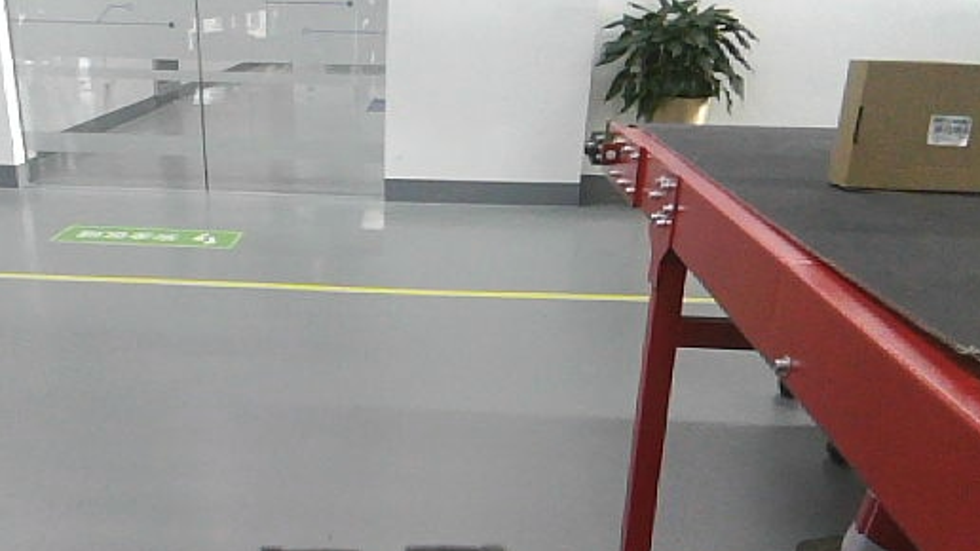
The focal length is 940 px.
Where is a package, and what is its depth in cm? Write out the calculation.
Location: (912, 124)
Endpoints: (907, 190), (910, 60)
Size in the image = √((910 - 907)² + (190 - 60)²) = 130 px
Real size ≈ 15.4 cm
Distance from the camera = focal length × real size / size in the image = 940 × 15.4 / 130 = 111.4 cm
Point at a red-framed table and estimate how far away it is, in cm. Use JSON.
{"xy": [760, 261], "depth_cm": 93.3}
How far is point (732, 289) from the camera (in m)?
1.012
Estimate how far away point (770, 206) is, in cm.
109.0
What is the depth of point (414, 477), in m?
1.988
